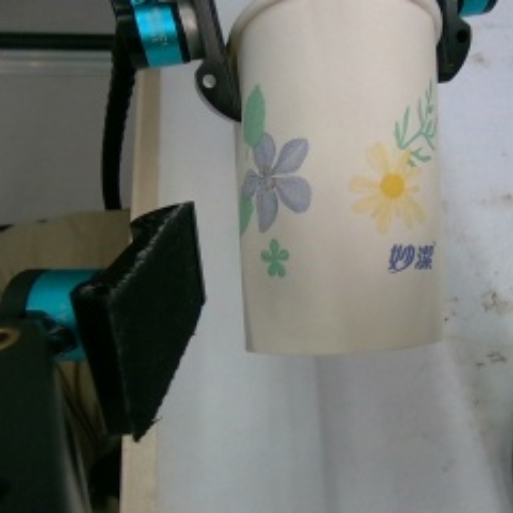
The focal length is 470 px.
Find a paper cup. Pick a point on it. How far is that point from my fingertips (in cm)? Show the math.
Where the fingertips would meet: pixel (361, 283), depth ≈ 11.2 cm
Paper cup: pixel (332, 58), depth ≈ 10.2 cm
Forward = object depth - fingertip depth = 10.2 - 11.2 = -1.0 cm
Right of the fingertips ≈ -0.7 cm
Down from the fingertips ≈ -5.0 cm
Distance = sqrt(forward^2 + right^2 + down^2) = sqrt((-1.0)^2 + (-0.7)^2 + (-5.0)^2) = 5.1 cm
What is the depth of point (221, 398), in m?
0.208
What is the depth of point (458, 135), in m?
0.317
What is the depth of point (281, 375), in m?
0.216
